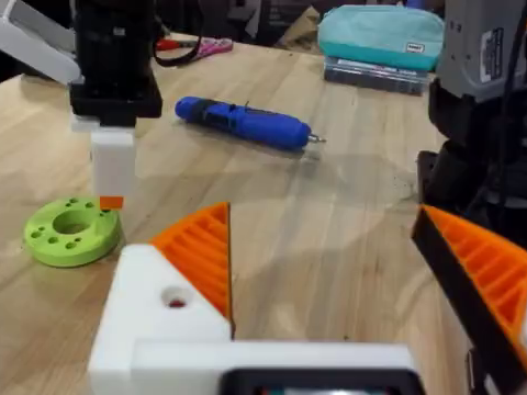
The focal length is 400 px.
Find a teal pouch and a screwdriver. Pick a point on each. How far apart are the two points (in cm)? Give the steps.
Teal pouch: pixel (379, 34), depth ≈ 74.1 cm
Screwdriver: pixel (273, 130), depth ≈ 54.6 cm
Difference in the image plane ≈ 30.4 cm
Depth difference = 74.1 − 54.6 = 19.5 cm
Total distance = √(difference in the image plane² + depth difference²) = √(30.4² + 19.5²) = 36.1 cm
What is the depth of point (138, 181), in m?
0.49
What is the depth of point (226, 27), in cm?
159.6
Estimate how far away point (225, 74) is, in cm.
79.4
